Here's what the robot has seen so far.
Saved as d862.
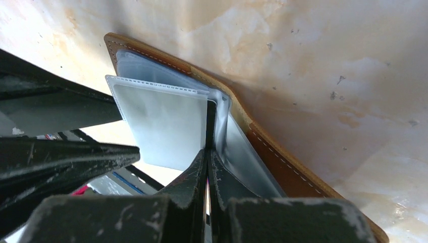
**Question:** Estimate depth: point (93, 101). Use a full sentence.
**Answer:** Point (93, 101) is at a depth of 117 mm.

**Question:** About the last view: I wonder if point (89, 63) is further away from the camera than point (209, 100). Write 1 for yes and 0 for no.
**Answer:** 1

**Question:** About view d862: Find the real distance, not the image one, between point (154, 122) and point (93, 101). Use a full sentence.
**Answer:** A straight line from point (154, 122) to point (93, 101) would be 35 mm long.

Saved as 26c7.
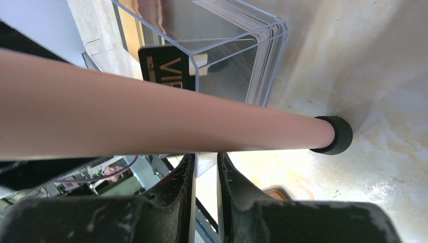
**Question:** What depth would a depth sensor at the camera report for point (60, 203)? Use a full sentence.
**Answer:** Point (60, 203) lies at roughly 32 mm from the camera.

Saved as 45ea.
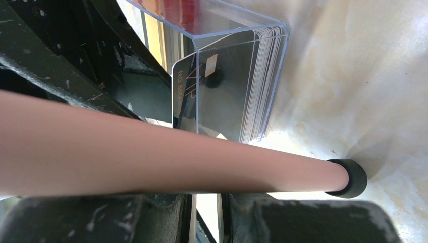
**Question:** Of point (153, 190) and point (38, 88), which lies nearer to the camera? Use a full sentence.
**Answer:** The nearer to the camera, of point (153, 190) and point (38, 88), is point (153, 190).

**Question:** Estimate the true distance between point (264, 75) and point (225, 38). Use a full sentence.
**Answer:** The vector from point (264, 75) to point (225, 38) has a length of 39 mm.

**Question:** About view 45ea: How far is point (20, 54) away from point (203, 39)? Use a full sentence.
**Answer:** The distance separating point (20, 54) and point (203, 39) is roughly 76 mm.

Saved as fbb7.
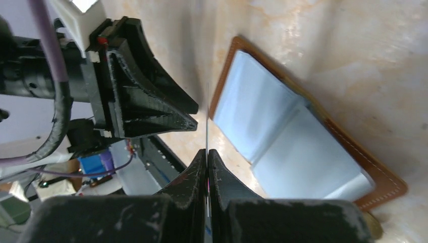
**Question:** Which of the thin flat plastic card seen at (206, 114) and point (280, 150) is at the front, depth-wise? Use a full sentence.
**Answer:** Of the two, the thin flat plastic card seen at (206, 114) and point (280, 150), the one nearest the camera is point (280, 150).

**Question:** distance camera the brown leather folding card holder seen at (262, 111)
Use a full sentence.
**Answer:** The depth of the brown leather folding card holder seen at (262, 111) is 185 mm.

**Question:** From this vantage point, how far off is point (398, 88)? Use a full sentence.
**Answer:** Point (398, 88) sits 115 mm from the camera.

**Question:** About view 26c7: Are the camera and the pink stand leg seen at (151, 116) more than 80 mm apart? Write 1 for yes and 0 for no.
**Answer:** 0

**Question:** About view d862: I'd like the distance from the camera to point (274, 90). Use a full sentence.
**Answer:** Point (274, 90) sits 91 mm from the camera.

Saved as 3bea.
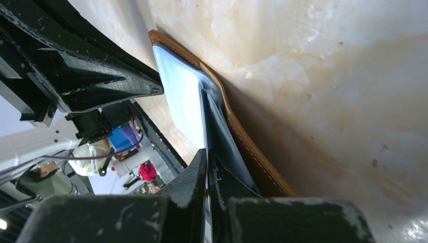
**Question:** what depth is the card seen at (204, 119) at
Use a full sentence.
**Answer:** Relative to the camera, the card seen at (204, 119) sits at a depth of 135 mm.

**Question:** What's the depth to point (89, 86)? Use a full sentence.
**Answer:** The distance from the camera to point (89, 86) is 173 mm.

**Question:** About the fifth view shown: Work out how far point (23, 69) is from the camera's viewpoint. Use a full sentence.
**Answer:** Point (23, 69) lies at roughly 139 mm from the camera.

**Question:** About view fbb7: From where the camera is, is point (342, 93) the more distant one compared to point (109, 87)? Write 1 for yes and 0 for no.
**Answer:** 0

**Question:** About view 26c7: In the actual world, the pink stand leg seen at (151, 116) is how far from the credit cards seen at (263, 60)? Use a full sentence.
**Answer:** A straight line from the pink stand leg seen at (151, 116) to the credit cards seen at (263, 60) would be 92 mm long.

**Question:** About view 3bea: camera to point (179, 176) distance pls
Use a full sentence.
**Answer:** Point (179, 176) lies at roughly 96 mm from the camera.

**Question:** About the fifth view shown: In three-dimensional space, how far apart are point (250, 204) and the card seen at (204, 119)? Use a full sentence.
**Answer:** Measured in 3D, the distance from point (250, 204) to the card seen at (204, 119) is 104 mm.

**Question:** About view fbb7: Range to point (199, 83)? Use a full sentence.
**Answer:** Measured from the camera, point (199, 83) is 258 mm away.

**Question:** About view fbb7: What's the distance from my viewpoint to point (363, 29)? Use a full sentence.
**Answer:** The camera depth at point (363, 29) is 118 mm.

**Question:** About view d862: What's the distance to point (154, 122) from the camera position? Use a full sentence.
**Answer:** Point (154, 122) has a depth from the camera of 131 mm.

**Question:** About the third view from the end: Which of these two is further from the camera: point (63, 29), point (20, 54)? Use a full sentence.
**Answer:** Of the pair point (63, 29) and point (20, 54), the one farther out is point (63, 29).

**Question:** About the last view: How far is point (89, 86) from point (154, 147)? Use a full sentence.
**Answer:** The direct distance between point (89, 86) and point (154, 147) works out to 396 mm.

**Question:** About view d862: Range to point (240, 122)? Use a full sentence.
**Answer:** The picture puts point (240, 122) at a depth of 105 mm.

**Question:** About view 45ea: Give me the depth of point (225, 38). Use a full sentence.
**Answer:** The picture puts point (225, 38) at a depth of 109 mm.

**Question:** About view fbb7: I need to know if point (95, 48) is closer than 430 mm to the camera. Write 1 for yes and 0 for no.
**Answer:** 1

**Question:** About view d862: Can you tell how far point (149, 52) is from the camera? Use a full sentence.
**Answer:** From where the picture was taken, point (149, 52) is about 115 mm away.

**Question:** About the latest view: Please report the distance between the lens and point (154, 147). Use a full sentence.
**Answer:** As far as I can tell, point (154, 147) is 555 mm from the camera.

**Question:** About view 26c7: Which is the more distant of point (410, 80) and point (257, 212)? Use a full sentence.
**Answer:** Between point (410, 80) and point (257, 212), the greater distance from the camera belongs to point (410, 80).

